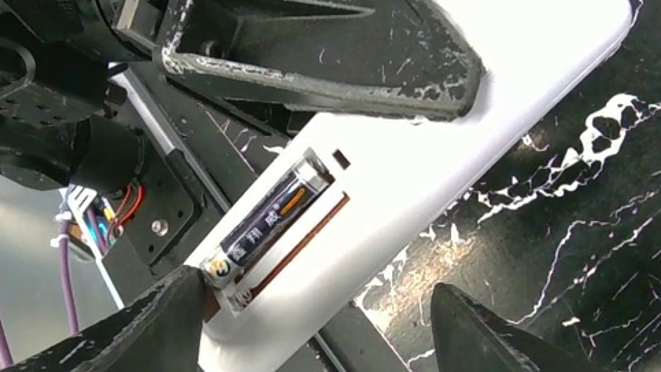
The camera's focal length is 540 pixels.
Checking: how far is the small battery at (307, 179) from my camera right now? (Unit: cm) Around 14.0 cm
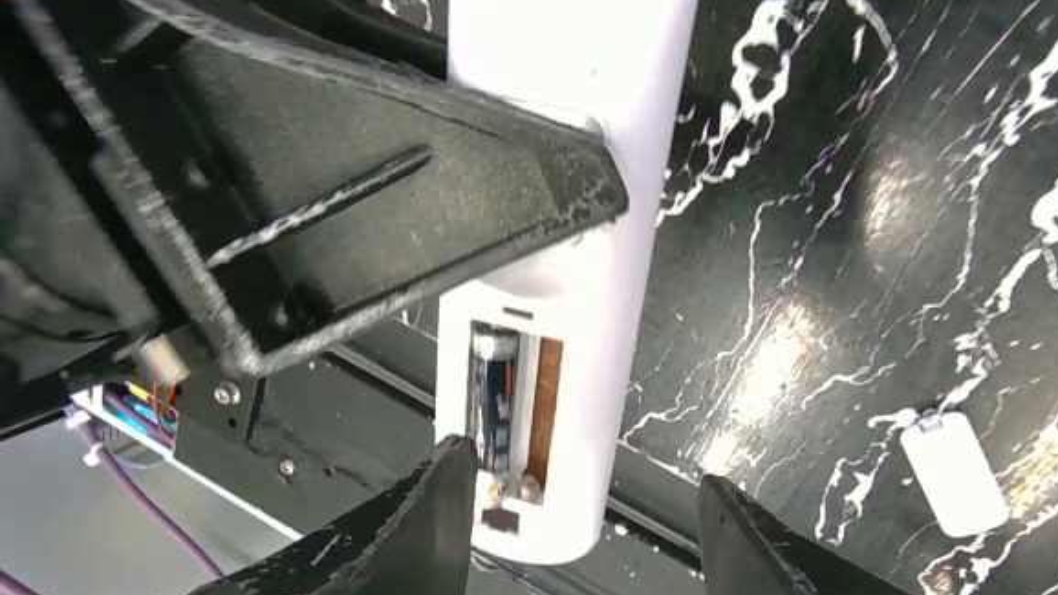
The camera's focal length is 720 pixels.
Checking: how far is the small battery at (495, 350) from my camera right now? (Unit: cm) Around 15.4 cm
